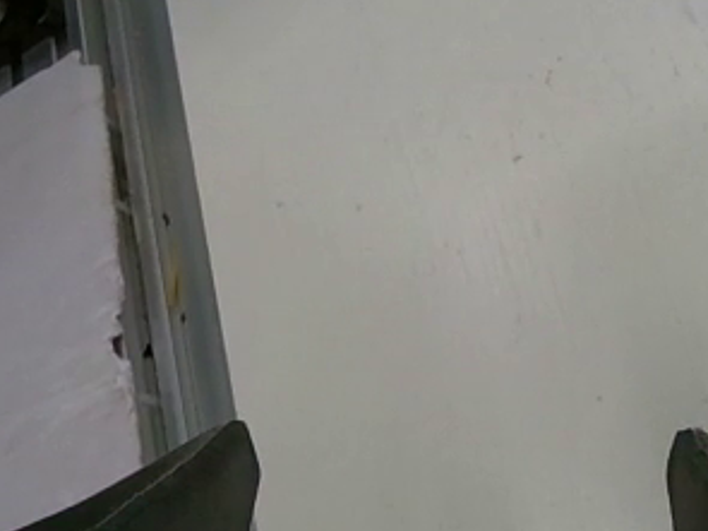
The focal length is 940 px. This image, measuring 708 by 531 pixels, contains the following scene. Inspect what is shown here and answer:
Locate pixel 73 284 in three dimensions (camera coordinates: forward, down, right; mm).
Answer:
(430, 9, -120)

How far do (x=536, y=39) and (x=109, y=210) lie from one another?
202 millimetres

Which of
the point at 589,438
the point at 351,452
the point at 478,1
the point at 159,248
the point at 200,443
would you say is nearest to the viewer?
the point at 200,443

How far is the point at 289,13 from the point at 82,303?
15.4 centimetres

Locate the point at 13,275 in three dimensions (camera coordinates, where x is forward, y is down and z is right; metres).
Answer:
(0.455, 0.006, -0.153)

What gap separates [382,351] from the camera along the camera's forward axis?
339mm

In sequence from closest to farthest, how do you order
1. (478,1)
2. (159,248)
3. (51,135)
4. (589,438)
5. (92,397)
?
1. (589,438)
2. (478,1)
3. (92,397)
4. (159,248)
5. (51,135)

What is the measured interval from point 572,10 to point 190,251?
18.5 centimetres

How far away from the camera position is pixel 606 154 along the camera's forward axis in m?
0.321

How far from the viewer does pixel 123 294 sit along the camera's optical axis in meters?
0.413

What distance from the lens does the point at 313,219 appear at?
0.378 metres

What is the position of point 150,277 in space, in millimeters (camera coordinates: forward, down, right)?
(422, 6, -86)

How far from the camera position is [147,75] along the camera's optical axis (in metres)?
0.469

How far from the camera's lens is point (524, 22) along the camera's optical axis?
1.182 ft

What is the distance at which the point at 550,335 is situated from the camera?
0.306 meters

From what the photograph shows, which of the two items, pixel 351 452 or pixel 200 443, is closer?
pixel 200 443

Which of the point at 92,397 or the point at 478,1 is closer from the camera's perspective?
the point at 478,1

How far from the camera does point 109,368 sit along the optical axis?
0.400 meters

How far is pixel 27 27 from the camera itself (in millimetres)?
513

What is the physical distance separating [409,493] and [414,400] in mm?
32

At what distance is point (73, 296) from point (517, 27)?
220 mm

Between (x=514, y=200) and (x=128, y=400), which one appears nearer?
(x=514, y=200)

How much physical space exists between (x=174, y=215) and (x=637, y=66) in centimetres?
20.9
